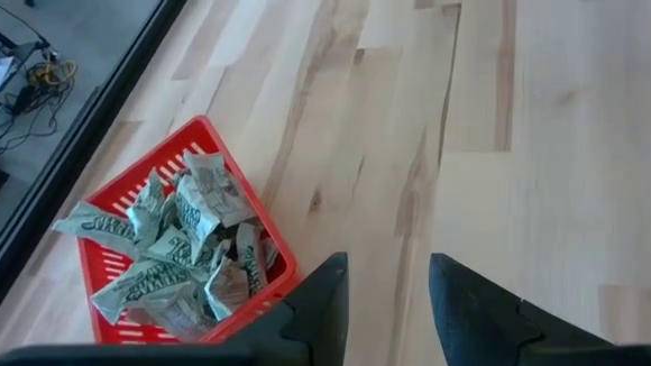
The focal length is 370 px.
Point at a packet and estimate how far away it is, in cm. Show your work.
Position in the image: (92, 223)
Opposite edges: (95, 241), (105, 212)
Apparent size = sqrt((105 - 95)^2 + (241 - 212)^2) = 31 px
True size: about 2.1 cm
Distance = focal length * true size / apparent size = 370 * 2.1 / 31 = 25.1 cm
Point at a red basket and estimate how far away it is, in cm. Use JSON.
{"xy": [198, 139], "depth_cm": 26.0}
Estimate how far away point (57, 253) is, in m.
0.320
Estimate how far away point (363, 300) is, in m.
0.215
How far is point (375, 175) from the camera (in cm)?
25.3
